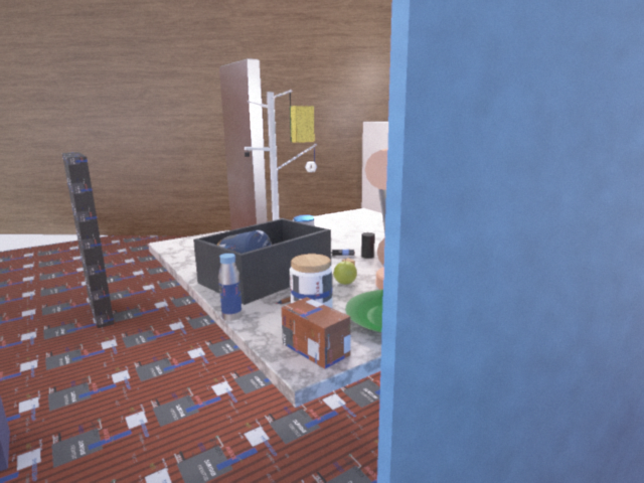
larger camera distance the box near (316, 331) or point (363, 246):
Point (363, 246)
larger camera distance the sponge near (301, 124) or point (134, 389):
Point (134, 389)
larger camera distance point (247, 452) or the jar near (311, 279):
Point (247, 452)
